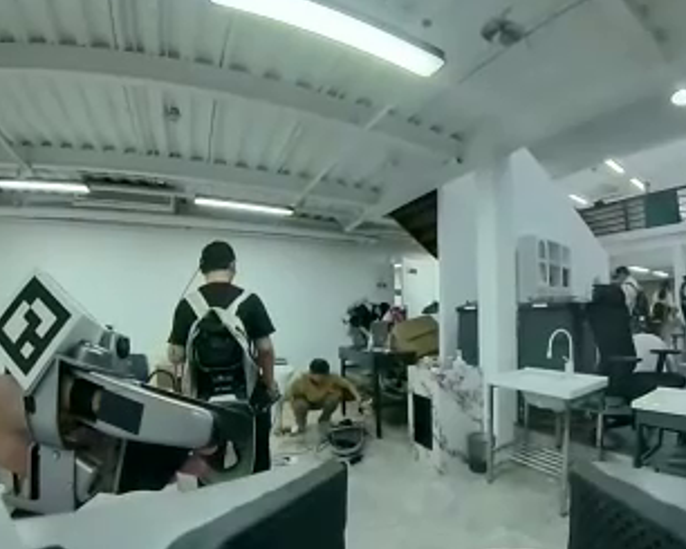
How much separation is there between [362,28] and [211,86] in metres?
1.304

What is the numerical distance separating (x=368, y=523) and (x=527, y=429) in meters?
1.381

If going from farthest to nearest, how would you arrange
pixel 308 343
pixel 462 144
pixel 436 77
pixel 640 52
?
pixel 308 343 → pixel 462 144 → pixel 436 77 → pixel 640 52

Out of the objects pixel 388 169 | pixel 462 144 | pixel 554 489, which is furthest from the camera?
pixel 388 169

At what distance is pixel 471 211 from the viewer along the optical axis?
134.23 inches

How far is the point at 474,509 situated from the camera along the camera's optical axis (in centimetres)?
171.1

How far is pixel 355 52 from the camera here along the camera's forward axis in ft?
6.924

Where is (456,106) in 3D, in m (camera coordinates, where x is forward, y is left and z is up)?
(2.519, -0.841, 1.387)

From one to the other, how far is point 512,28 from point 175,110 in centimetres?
278.3

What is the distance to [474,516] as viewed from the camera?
164.2 cm

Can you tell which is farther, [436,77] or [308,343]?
[308,343]

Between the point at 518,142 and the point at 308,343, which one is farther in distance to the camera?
the point at 308,343

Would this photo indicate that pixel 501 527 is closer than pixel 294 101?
Yes

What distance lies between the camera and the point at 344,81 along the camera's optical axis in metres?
2.442

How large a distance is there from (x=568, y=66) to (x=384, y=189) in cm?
278.2

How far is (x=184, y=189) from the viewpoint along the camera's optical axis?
4.577 metres

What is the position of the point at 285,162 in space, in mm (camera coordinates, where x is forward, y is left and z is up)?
(3941, 676, 1259)

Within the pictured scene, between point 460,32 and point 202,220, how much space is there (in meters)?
4.181

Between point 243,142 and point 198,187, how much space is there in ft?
4.564

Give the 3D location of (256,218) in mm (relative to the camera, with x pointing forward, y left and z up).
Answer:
(5336, 1312, 839)

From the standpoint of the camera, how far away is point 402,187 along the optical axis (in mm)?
3911

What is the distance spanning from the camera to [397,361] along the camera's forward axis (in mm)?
3378

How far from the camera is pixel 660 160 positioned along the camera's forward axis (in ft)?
16.663
